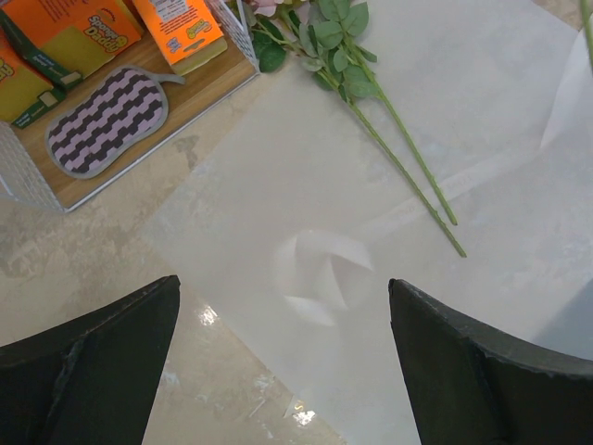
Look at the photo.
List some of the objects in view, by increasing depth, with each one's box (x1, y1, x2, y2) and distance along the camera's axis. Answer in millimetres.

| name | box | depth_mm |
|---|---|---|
| orange snack box | [0, 0, 142, 89] | 395 |
| white metal basket | [0, 0, 259, 212] | 402 |
| orange snack box | [133, 0, 227, 75] | 405 |
| purple checkered sleep mask | [45, 66, 184, 179] | 426 |
| white wrapping paper sheet | [144, 0, 593, 445] | 435 |

